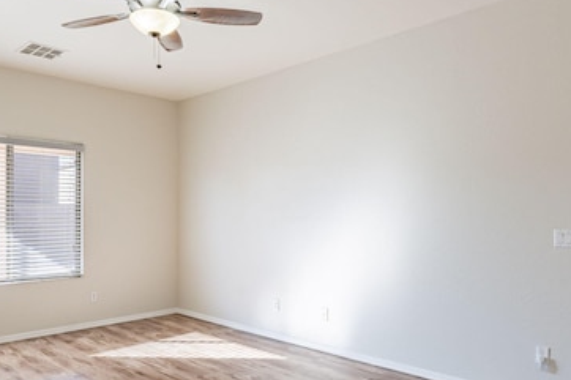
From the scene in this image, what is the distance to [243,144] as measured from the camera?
5.30 metres

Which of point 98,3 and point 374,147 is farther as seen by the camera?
point 374,147

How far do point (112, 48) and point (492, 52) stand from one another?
3052 mm

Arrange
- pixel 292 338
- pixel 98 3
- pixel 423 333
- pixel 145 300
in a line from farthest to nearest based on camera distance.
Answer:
pixel 145 300 > pixel 292 338 > pixel 423 333 > pixel 98 3

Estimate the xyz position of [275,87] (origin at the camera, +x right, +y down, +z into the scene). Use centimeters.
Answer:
(-13, -107, 501)

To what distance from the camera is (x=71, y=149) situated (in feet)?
16.4

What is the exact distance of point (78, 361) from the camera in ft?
12.7

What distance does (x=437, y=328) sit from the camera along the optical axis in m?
3.77

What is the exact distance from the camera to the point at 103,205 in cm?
526

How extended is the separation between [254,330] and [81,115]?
3.07m

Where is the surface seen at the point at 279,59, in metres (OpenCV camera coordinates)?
(-0.08, -1.25, 4.62)

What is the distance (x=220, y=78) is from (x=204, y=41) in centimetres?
110

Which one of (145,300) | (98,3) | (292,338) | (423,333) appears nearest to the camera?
(98,3)

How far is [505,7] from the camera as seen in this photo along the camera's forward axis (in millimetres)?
3546

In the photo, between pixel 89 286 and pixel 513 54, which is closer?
pixel 513 54

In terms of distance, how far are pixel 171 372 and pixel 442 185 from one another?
2.61 meters

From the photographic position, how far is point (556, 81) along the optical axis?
333 cm

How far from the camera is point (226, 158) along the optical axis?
5493 mm

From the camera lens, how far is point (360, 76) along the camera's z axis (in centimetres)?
432

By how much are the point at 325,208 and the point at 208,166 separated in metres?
1.83

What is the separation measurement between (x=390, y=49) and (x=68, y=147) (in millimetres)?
3427

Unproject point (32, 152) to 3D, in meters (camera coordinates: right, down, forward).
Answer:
(-2.69, -0.40, 4.72)

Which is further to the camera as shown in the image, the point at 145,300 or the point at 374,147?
the point at 145,300
